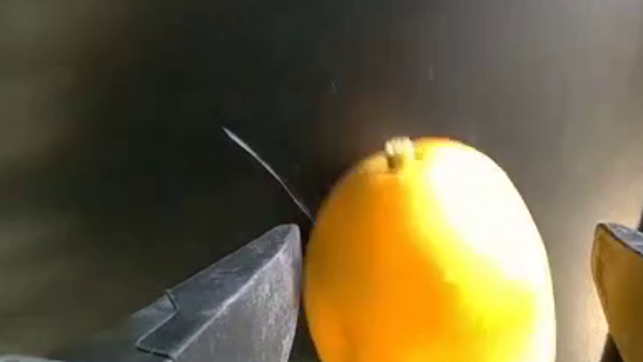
- Judging from the image, how far is the spot at pixel (473, 95) from the spot at pixel (164, 42)?
A. 12.0 centimetres
B. 8.3 centimetres
- B
- 17 centimetres — is the spot at pixel (72, 194) closer than that to the camera?
A. No
B. Yes
- B
- What distance separates the spot at pixel (381, 57) from the camera?
A. 30.4 centimetres
B. 14.3 centimetres
- B
- which is deeper the spot at pixel (311, 102) or the spot at pixel (369, 242)
A. the spot at pixel (311, 102)
B. the spot at pixel (369, 242)
- A
